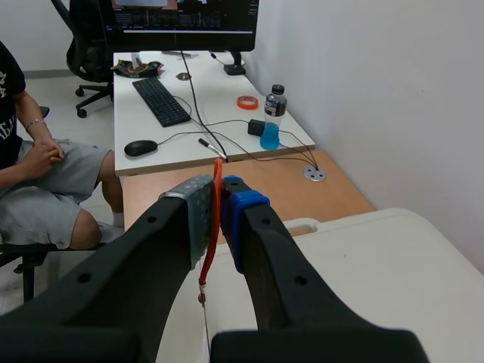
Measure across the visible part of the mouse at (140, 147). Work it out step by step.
Physical size ~ 10.4 cm
Edges: (124, 151), (157, 144)
Apparent size = sqrt((157 - 124)**2 + (151 - 144)**2) = 34 px
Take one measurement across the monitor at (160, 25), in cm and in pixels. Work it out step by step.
Physical size ~ 59.0 cm
Edges: (103, 25), (255, 25)
Apparent size = 255 - 103 = 152 px
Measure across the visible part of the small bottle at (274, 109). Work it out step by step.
Physical size ~ 22.3 cm
Edges: (267, 149), (279, 85)
Apparent size = sqrt((279 - 267)**2 + (149 - 85)**2) = 65 px
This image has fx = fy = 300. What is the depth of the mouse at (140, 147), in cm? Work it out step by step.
Depth = focal length * physical size / apparent size = 300 * 10.4 / 34 = 91.8 cm
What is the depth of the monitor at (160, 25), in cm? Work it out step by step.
Depth = focal length * physical size / apparent size = 300 * 59.0 / 152 = 116.4 cm
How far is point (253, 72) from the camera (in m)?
1.555
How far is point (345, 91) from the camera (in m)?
0.906
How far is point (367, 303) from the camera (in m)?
0.421
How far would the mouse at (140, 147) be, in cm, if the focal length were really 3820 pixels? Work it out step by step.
Depth = focal length * physical size / apparent size = 3820 * 10.4 / 34 = 1168.5 cm
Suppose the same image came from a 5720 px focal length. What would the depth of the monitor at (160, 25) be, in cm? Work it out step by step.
Depth = focal length * physical size / apparent size = 5720 * 59.0 / 152 = 2220.3 cm
